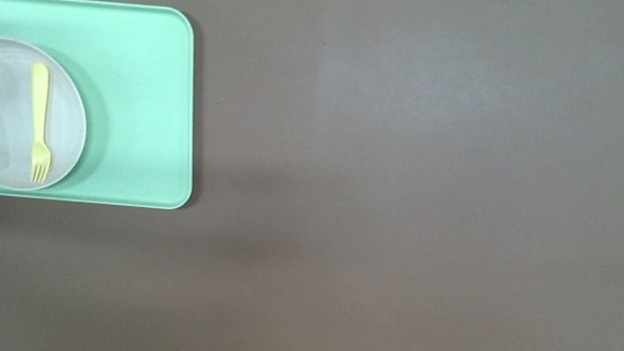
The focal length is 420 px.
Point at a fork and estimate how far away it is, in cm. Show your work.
Position in the image: (40, 119)
Edge pixels: (40, 62), (40, 182)
Size in the image = 182 - 62 = 120 px
True size ≈ 16.2 cm
Depth = focal length * true size / size in the image = 420 * 16.2 / 120 = 56.7 cm
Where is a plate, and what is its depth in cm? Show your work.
Position in the image: (66, 130)
Edge pixels: (31, 45), (31, 190)
Size in the image = 190 - 45 = 145 px
True size ≈ 19.6 cm
Depth = focal length * true size / size in the image = 420 * 19.6 / 145 = 56.8 cm
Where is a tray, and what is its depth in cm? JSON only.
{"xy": [141, 97], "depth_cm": 57.1}
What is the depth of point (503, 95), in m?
0.559
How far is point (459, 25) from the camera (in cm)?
53.9
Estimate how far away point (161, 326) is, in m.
0.658
